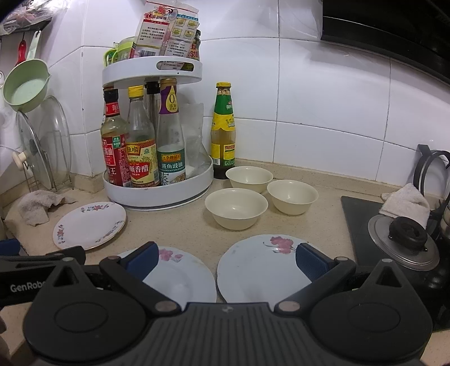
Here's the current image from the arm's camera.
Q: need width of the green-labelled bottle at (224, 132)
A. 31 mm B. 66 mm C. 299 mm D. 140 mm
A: B
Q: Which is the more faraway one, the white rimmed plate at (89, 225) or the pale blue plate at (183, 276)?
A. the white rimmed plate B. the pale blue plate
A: A
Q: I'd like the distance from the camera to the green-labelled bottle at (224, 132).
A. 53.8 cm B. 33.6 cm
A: A
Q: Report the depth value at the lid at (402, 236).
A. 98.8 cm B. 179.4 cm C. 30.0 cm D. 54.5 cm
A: C
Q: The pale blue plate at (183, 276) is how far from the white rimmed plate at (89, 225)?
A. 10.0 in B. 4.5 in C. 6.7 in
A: A
